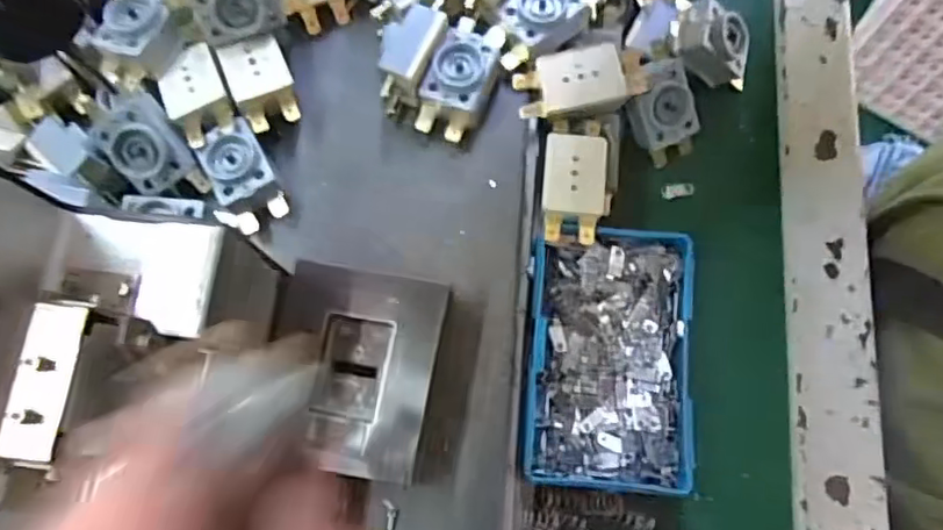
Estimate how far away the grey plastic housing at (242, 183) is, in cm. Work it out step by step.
Edges: (211, 130), (259, 230)
Actual size ≈ 5.1 cm
Apparent size = √((259 - 211)² + (230 - 130)²) = 111 px
Focal length ≈ 680 px
Distance = focal length × actual size / apparent size = 680 × 5.1 / 111 = 31.2 cm
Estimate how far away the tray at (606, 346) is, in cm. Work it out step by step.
Edges: (606, 227), (606, 490)
Actual size ≈ 12.1 cm
Apparent size = 490 - 227 = 263 px
Distance = focal length × actual size / apparent size = 680 × 12.1 / 263 = 31.3 cm
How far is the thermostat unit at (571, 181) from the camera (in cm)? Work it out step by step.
Edges: (588, 134), (583, 244)
Actual size ≈ 5.1 cm
Apparent size = √((588 - 583)² + (244 - 134)²) = 110 px
Distance = focal length × actual size / apparent size = 680 × 5.1 / 110 = 31.5 cm
